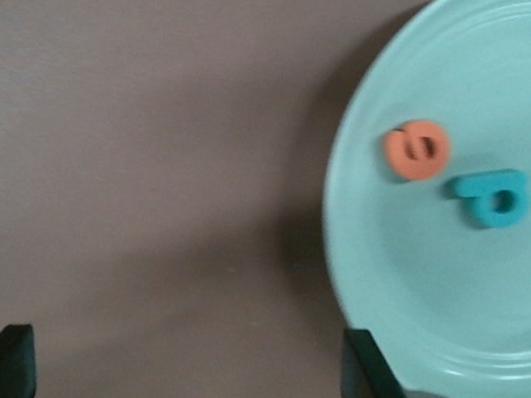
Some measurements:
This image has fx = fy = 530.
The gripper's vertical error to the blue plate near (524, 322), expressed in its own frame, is 0.029 m down.
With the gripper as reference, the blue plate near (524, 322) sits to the right.
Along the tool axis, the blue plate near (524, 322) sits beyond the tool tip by 0.072 m.
